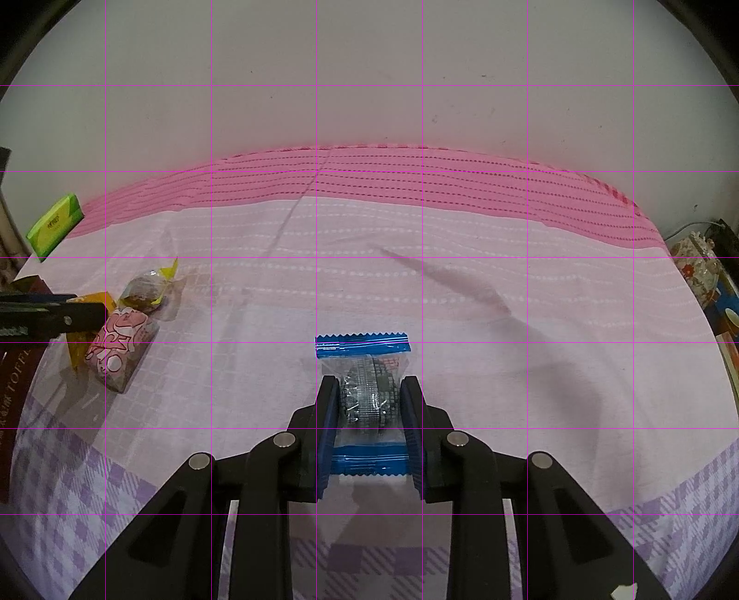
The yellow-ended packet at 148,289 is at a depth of 0.148m.
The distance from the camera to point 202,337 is 0.147m.
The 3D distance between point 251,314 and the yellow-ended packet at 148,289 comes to 0.079m.
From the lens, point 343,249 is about 0.194m away.
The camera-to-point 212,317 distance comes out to 0.157m.
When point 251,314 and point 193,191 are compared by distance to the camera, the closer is point 251,314.
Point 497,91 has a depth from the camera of 0.249m.
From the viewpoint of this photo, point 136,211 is 0.277m away.
